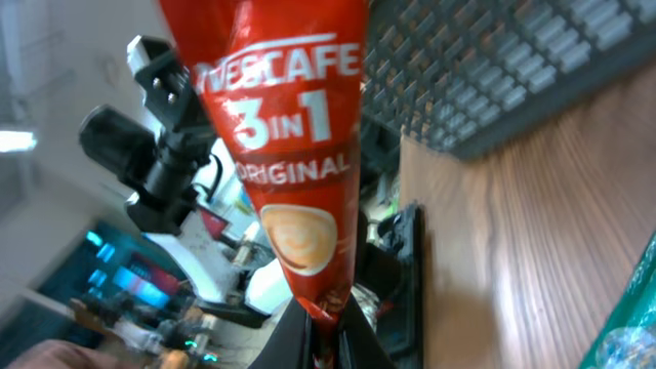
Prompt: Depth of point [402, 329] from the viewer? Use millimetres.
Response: 394 millimeters

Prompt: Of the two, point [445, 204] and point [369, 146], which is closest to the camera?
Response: point [445, 204]

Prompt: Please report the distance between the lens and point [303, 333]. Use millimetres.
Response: 70 millimeters

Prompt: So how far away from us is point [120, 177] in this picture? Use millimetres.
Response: 391 millimeters

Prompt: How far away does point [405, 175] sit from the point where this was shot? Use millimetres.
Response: 678 millimeters

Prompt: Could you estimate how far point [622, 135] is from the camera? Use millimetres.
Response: 323 millimeters

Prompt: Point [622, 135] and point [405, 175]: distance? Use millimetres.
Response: 379 millimeters

